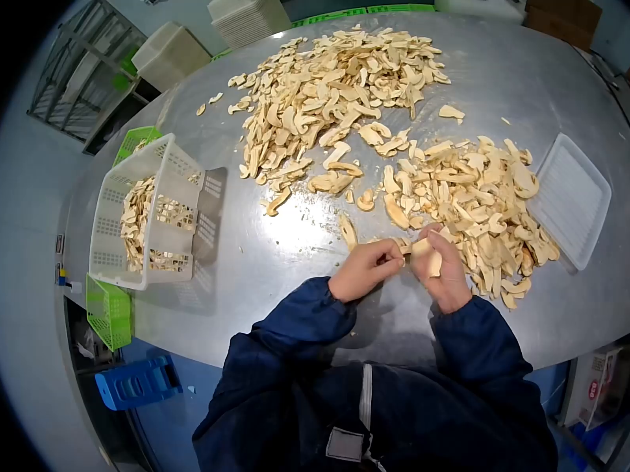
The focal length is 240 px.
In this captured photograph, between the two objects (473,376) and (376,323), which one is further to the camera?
(376,323)

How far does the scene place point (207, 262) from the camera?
1.823 ft

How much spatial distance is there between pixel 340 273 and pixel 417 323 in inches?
6.90

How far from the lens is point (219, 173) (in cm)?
59.8

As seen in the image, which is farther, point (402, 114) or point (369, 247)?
point (402, 114)

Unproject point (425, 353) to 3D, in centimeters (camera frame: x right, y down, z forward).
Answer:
(19.1, 20.9, 35.9)

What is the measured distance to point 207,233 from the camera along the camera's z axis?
0.568 metres

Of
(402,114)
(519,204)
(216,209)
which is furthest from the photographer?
(216,209)

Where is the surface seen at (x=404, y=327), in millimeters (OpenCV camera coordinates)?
(155, 161, 383)

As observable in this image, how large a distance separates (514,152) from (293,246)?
511 millimetres

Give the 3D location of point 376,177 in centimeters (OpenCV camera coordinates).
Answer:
(11.6, -11.6, 45.2)

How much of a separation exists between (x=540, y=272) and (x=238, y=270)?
2.062 feet

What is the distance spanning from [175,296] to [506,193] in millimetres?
809

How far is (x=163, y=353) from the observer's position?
5.117 feet

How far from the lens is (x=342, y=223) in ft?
1.474

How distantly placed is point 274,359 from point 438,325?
264mm

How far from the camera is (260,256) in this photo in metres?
0.504

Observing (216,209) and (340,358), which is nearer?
(340,358)

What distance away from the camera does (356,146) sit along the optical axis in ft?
1.555

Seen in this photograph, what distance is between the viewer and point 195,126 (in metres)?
0.684

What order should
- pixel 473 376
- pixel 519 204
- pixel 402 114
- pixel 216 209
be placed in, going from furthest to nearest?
pixel 216 209 → pixel 402 114 → pixel 519 204 → pixel 473 376

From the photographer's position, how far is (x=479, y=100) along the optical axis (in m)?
0.409

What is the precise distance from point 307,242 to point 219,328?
294 millimetres
